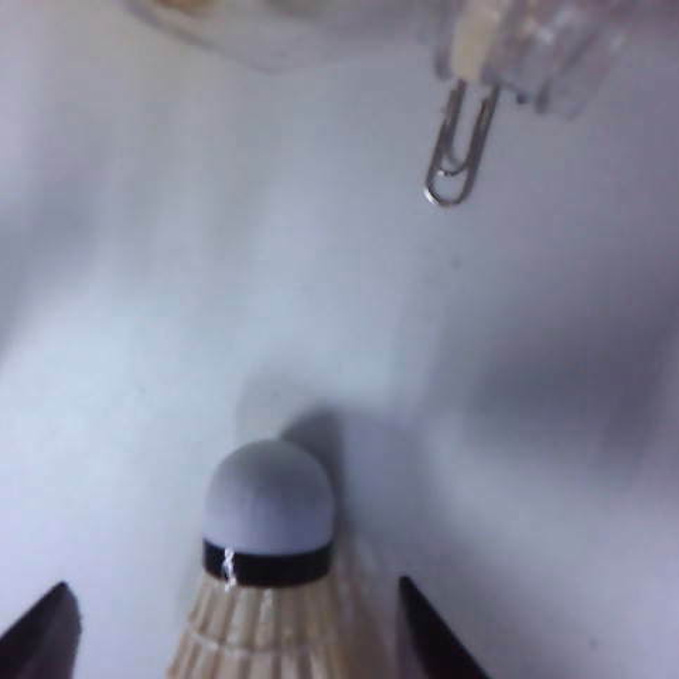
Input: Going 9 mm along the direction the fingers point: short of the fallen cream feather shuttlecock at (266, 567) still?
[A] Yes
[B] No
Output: A
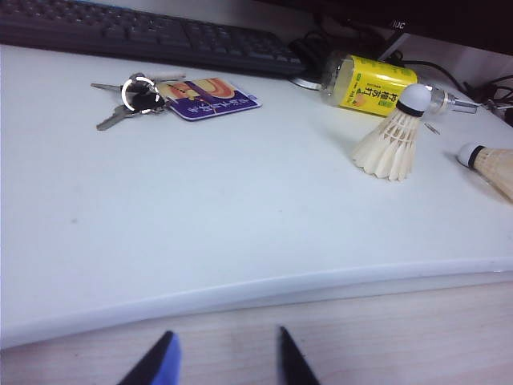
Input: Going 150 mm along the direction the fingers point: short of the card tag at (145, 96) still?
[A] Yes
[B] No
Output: A
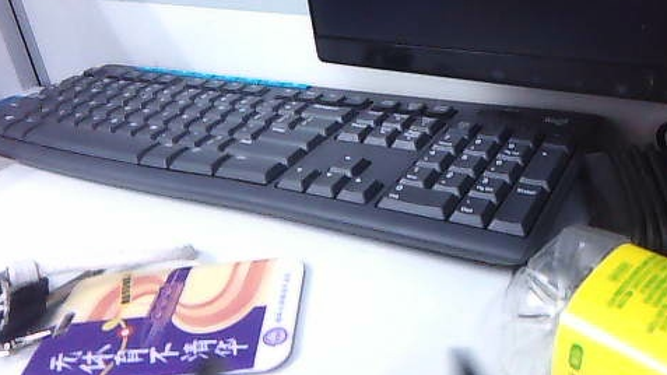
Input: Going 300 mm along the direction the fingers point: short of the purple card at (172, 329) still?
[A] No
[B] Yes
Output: A
